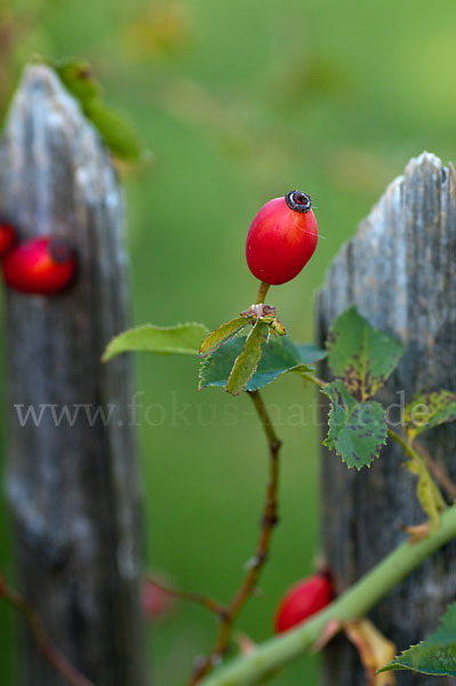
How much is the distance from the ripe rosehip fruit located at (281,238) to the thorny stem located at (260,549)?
7.9 cm
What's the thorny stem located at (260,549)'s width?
0.3 cm
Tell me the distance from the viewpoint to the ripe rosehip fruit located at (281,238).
23.4 cm
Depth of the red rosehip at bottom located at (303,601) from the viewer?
30.4 cm
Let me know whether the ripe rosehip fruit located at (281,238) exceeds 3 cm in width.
no
